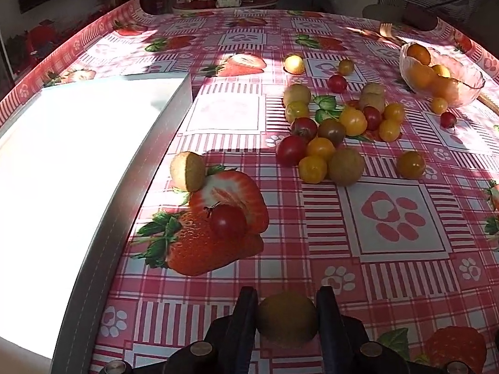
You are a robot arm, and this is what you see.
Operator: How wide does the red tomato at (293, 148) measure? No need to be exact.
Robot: 21mm
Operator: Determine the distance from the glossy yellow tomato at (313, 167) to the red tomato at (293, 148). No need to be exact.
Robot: 21mm
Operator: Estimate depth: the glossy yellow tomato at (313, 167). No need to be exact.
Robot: 188mm
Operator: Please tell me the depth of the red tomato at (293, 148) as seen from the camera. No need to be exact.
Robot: 195mm
